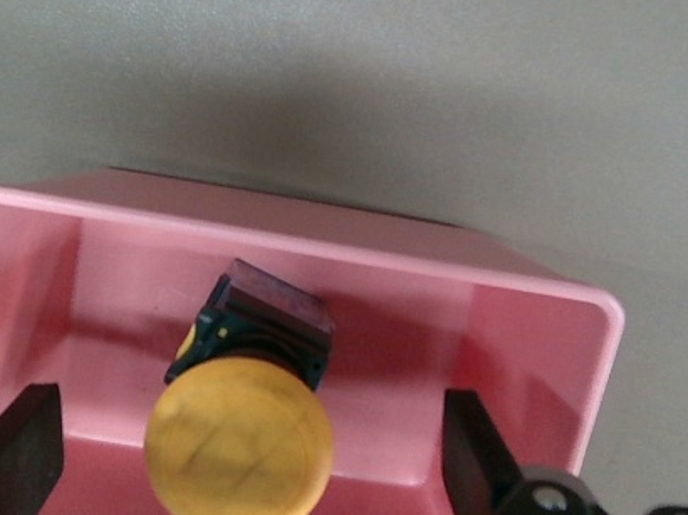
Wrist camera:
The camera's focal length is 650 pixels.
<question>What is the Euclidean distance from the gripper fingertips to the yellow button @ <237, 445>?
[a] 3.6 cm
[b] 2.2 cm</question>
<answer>[a]</answer>
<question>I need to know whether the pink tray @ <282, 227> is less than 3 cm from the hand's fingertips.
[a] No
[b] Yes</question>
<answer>[a]</answer>
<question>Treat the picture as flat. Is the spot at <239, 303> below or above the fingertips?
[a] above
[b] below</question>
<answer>[a]</answer>
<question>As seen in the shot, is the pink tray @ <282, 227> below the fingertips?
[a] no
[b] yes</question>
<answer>[a]</answer>
